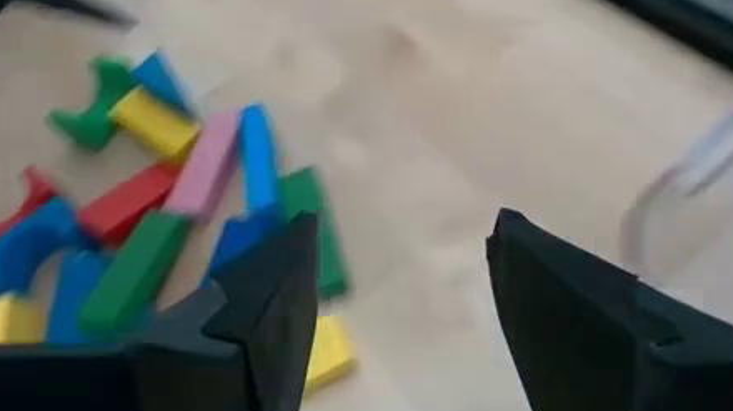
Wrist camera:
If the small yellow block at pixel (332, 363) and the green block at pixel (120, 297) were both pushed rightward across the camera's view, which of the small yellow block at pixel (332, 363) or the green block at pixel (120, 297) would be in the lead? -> the small yellow block
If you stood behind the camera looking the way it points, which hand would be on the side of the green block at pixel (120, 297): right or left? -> left
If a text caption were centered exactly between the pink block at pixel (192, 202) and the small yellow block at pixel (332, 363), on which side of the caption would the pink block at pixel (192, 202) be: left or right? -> left
